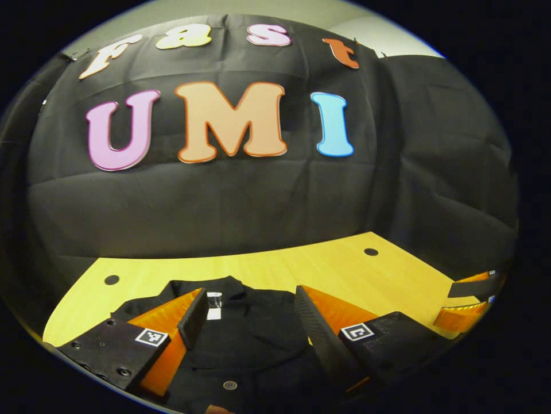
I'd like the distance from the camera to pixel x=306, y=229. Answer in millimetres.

about 634 mm

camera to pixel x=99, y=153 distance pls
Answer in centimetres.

about 35.6 cm

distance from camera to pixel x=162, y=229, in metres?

about 0.494 m

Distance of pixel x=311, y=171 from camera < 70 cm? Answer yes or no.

yes

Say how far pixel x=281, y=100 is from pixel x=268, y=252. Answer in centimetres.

about 55.7 cm

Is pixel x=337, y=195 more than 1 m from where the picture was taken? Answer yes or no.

no

